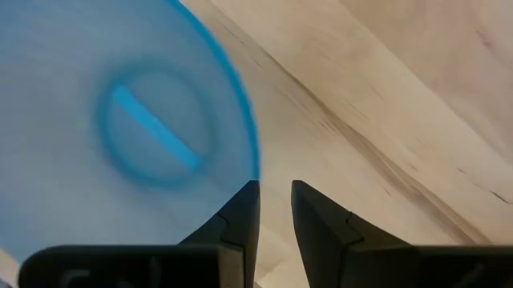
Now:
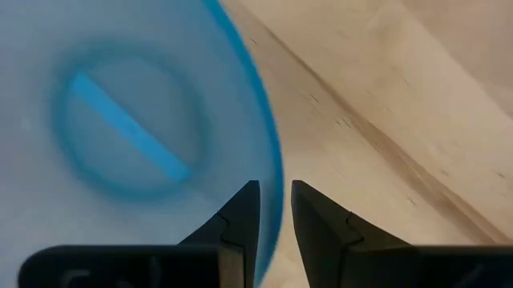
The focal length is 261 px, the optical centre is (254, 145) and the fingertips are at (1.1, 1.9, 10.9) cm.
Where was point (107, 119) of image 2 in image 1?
[138, 120]
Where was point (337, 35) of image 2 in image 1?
[320, 56]
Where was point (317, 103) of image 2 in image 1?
[305, 109]
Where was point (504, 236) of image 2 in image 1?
[470, 225]
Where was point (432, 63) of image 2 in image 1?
[397, 78]
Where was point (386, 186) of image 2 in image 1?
[366, 179]
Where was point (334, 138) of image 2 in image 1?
[320, 137]
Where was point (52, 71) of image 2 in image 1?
[96, 83]
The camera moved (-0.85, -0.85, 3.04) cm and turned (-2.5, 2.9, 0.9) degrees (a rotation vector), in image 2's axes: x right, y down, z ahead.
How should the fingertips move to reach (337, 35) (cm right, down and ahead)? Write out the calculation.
Same point in image 1: (320, 56)
Lens distortion: small
Corrected for the turn = (320, 56) rotated by (2.5, -2.9, -0.9) degrees = (306, 43)
Disparity in x = 306 − 337 = -31 px
Pixels from centre = 306 − 254 = 52 px
Depth = (focal length × move right − pixels from centre × move ahead) / disparity = (261 × (-0.85) − 52 × 3.04) / (-31) = (-221.85 − 158.08) / (-31) = -379.93 / (-31) = 12.3 cm
Right of the camera = (x − centre x) × depth / focal length = (337 − 254) × 12.3 / 261 = 3.9 cm
Down from the camera = (y − centre y) × depth / focal length = (35 − 145) × 12.3 / 261 = -5.2 cm
From the fingertips = (right, down, depth) − fingertips = (3.9, -5.2, 12.3) − (1.1, 1.9, 10.9) = (2.8, -7.1, 1.4) cm
Between the fingers? no
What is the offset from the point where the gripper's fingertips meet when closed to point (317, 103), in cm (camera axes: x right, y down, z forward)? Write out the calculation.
Same point in image 1: (305, 109)
Lens distortion: small
Corrected for the turn = (305, 109) rotated by (2.5, -2.9, -0.9) degrees = (291, 97)
Disparity in x = 291 − 317 = -26 px
Pixels from centre = 291 − 254 = 37 px
Depth = (focal length × move right − pixels from centre × move ahead) / disparity = (261 × (-0.85) − 37 × 3.04) / (-26) = (-221.85 − 112.48) / (-26) = -334.33 / (-26) = 12.9 cm
Right of the camera = (x − centre x) × depth / focal length = (317 − 254) × 12.9 / 261 = 3.1 cm
Down from the camera = (y − centre y) × depth / focal length = (103 − 145) × 12.9 / 261 = -2.1 cm
From the fingertips = (right, down, depth) − fingertips = (3.1, -2.1, 12.9) − (1.1, 1.9, 10.9) = (2.0, -4.0, 2.0) cm
Between the fingers? no
